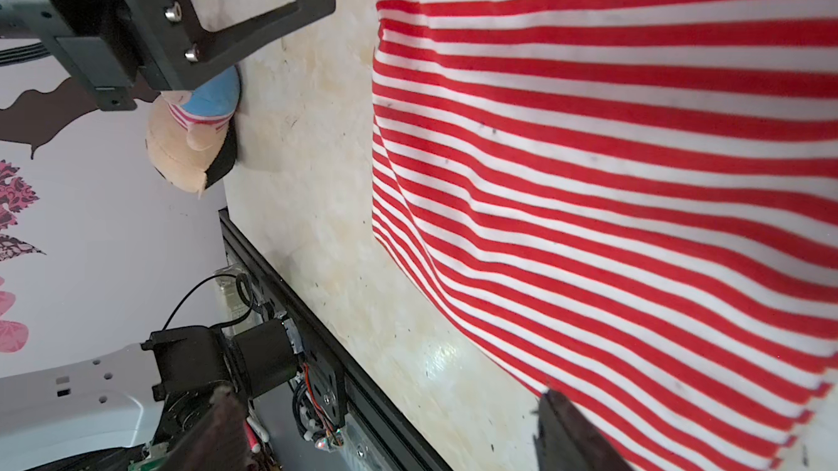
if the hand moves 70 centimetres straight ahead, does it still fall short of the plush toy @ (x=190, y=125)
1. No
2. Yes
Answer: 1.
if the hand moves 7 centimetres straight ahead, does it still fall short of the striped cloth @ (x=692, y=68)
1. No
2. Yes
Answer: 1.
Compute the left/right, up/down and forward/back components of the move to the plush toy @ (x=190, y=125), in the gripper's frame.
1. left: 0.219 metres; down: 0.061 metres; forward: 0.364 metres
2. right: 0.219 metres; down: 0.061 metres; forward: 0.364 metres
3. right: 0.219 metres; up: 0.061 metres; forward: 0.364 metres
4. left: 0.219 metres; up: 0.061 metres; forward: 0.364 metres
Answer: 1.
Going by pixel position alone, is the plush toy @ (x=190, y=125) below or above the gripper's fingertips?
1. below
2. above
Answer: 2.
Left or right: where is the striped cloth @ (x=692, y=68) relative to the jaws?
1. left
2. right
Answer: 2.
